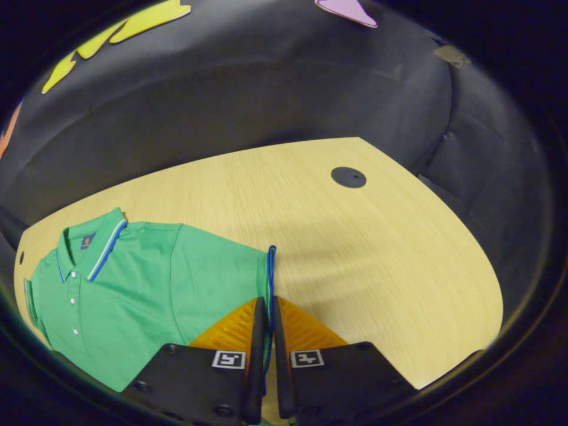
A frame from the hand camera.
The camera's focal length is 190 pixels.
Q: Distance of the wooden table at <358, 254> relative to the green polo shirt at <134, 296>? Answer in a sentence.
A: The distance is about 9 inches.
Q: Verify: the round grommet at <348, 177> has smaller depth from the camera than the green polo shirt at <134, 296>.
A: No
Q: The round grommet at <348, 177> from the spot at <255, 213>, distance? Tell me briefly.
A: Roughly 6 inches in a straight line.
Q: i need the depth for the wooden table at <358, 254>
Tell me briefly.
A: Approximately 7 inches.
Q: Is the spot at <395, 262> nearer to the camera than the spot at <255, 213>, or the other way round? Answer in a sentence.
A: It's the spot at <395, 262>.
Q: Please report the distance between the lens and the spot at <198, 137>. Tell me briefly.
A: About 11 inches from the camera.
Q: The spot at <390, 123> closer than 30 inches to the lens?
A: Yes
